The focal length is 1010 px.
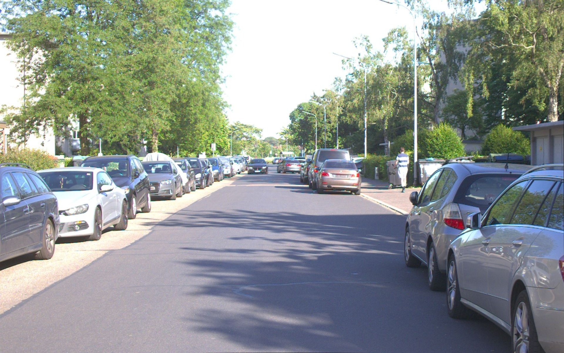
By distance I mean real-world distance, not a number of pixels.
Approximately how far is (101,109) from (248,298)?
50.3 m

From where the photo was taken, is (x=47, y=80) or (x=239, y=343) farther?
(x=47, y=80)

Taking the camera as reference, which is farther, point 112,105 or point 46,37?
point 46,37

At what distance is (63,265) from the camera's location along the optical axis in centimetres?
1472

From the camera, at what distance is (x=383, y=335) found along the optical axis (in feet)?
28.8

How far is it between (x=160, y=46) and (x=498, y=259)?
57968mm

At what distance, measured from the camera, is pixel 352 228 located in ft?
72.6

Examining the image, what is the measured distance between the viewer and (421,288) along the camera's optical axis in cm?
1220

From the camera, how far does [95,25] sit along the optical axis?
204 ft

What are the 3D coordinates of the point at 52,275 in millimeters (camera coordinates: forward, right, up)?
(13322, -3015, -1348)

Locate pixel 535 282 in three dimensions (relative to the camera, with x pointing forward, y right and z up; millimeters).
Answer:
(6667, 1692, -718)

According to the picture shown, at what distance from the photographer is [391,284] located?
12.4 meters

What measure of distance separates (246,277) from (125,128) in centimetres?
4966

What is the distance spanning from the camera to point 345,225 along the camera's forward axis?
23.2 m

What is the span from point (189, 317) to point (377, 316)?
6.11 feet

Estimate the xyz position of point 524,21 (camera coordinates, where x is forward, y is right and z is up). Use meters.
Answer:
(47.48, 11.52, 7.07)

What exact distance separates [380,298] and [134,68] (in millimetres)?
53461

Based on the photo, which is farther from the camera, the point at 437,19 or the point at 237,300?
the point at 437,19

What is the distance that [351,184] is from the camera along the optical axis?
41.5 m

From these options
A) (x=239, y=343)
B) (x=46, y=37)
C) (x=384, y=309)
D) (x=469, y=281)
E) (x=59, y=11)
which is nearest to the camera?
(x=239, y=343)

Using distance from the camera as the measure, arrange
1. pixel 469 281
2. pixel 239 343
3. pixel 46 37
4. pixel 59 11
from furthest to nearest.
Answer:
pixel 46 37 > pixel 59 11 > pixel 469 281 > pixel 239 343

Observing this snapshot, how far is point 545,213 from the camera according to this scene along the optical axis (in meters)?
7.05

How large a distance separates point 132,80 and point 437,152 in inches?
863
